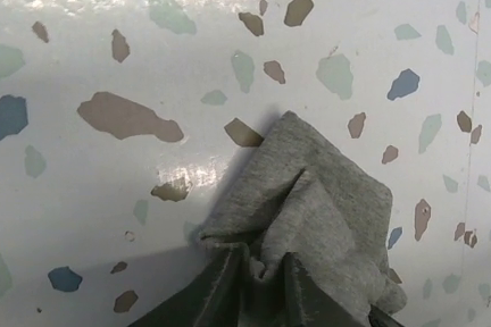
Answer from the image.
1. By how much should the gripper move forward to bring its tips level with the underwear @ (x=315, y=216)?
1.7 centimeters
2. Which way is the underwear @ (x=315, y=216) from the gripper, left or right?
right
